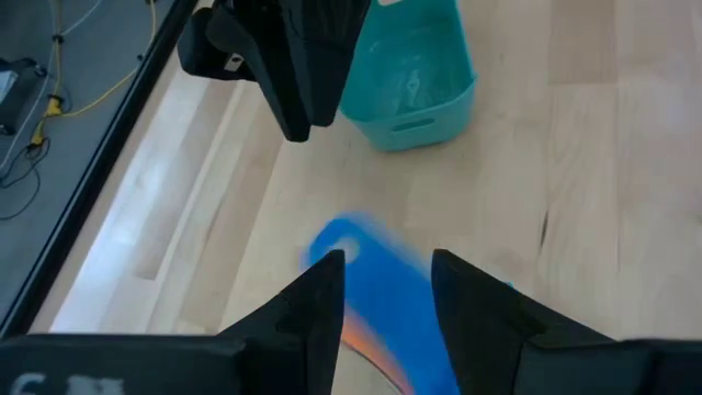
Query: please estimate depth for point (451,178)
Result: 28.3cm.
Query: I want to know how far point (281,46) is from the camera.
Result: 18.9cm.
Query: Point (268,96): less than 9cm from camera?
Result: No.
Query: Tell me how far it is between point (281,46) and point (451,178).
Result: 16.3cm.
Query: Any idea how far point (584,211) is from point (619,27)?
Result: 16.5cm.
